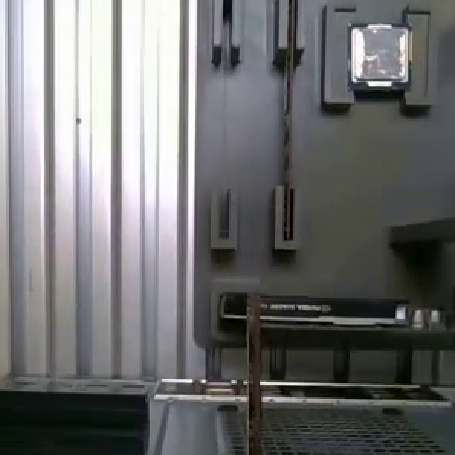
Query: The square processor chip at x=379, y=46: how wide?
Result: around 33 millimetres
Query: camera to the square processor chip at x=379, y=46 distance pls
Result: around 336 millimetres
